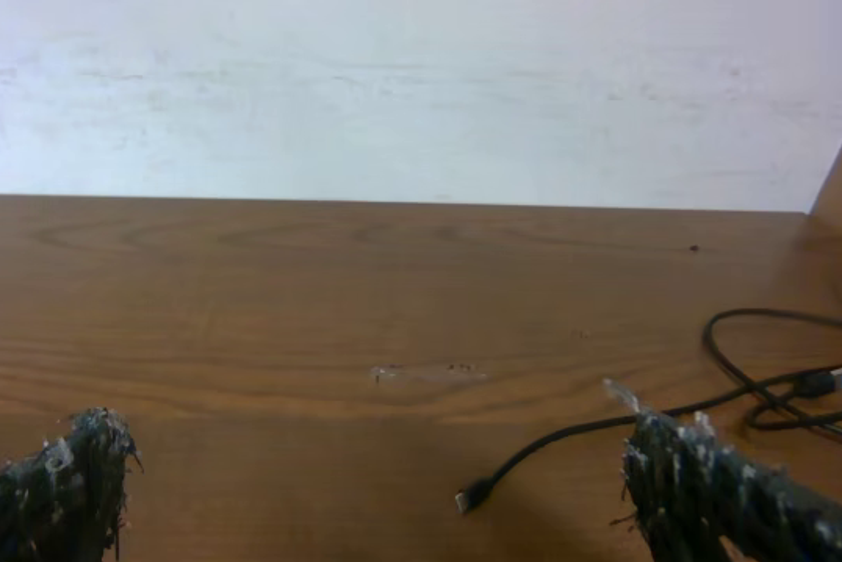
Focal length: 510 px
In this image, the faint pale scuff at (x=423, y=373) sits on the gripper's right.
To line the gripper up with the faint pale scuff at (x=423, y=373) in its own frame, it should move 4.1cm right and 14.0cm down.
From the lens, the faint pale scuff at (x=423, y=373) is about 36.1cm away.
